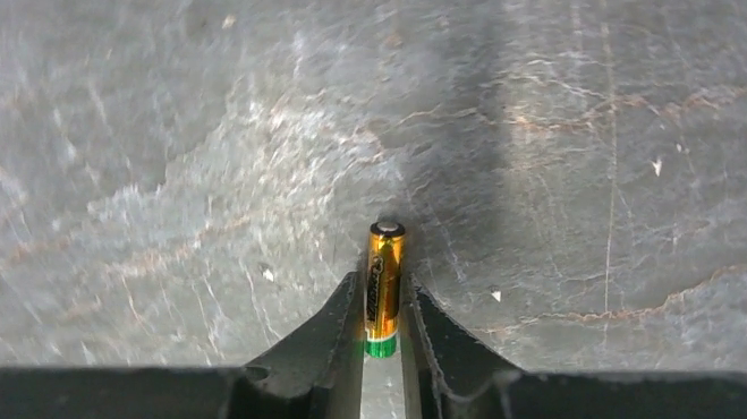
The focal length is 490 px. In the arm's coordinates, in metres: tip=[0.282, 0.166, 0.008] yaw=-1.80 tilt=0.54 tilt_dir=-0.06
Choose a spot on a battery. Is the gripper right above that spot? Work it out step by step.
Battery: at (384, 253)
Where the gripper would land: (382, 280)
Offset right in the image: about 0.001 m
Offset up in the image: about 0.009 m
Image right, in the arm's axes = (cos(yaw), sin(yaw)) = (cos(-1.80), sin(-1.80)) = (-0.227, -0.974)
Image up, in the arm's axes = (-sin(yaw), cos(yaw)) = (0.974, -0.227)
Move = offset right * image right + offset up * image up = 0.001 * (-0.227, -0.974) + 0.009 * (0.974, -0.227) = (0.009, -0.003) m
New position = tip + move = (0.282, 0.166) + (0.009, -0.003) = (0.291, 0.163) m
Distance to move = sqrt(0.009^2 + (-0.003)^2) = 0.009 m
Lined up (within 0.02 m)? 0.009 < 0.02, so yes
